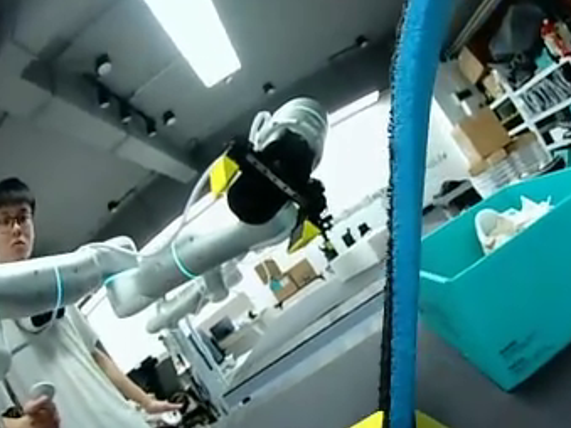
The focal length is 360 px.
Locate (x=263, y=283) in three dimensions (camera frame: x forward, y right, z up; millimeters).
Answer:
(4664, -305, -906)

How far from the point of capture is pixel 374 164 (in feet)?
15.237

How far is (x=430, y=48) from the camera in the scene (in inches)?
2.51

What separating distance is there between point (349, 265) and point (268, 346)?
706 millimetres

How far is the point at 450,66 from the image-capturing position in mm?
4612

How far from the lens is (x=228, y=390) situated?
4.095 feet

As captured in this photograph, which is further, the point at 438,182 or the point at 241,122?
the point at 241,122

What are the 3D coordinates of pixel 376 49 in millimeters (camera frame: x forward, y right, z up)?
(4844, 1162, 2520)

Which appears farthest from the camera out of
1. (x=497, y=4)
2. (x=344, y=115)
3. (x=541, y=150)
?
(x=344, y=115)

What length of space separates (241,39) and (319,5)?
920 millimetres

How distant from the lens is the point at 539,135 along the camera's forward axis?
3.152 metres

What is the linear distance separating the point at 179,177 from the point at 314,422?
187.37 inches

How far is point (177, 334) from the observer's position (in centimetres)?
206.4

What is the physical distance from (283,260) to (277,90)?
7.959 ft

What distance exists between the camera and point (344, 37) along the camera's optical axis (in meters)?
4.430

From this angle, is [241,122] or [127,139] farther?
[241,122]

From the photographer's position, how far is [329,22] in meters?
3.964
